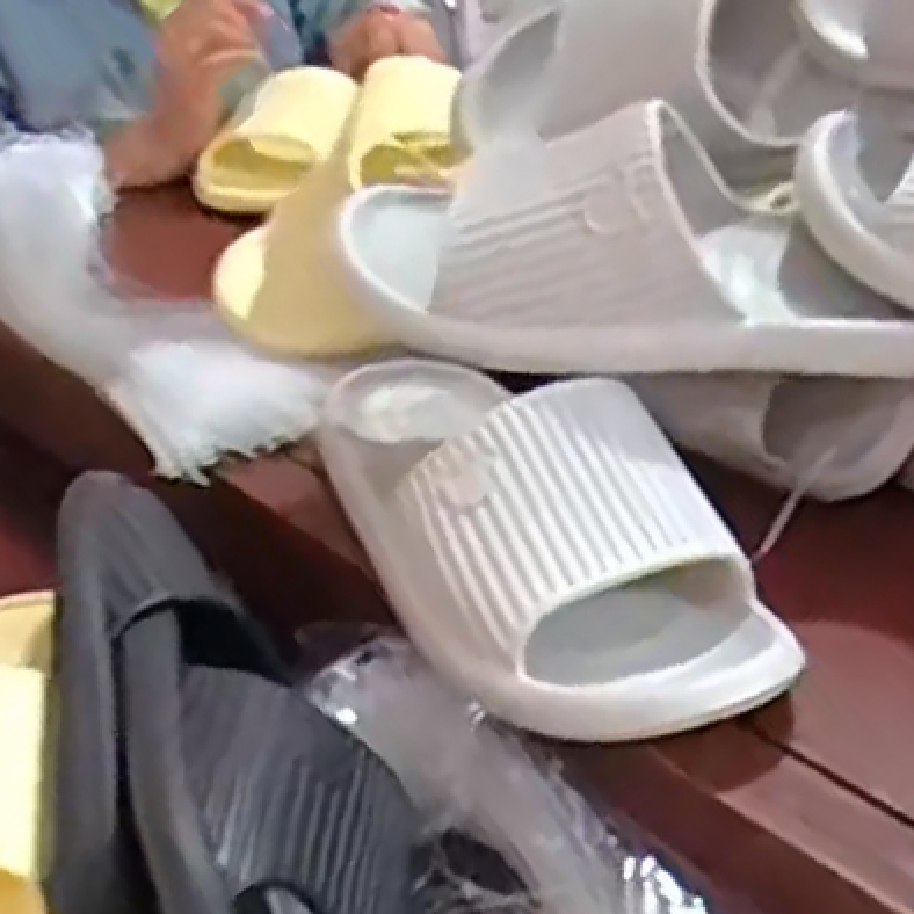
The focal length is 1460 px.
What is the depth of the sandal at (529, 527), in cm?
58.2
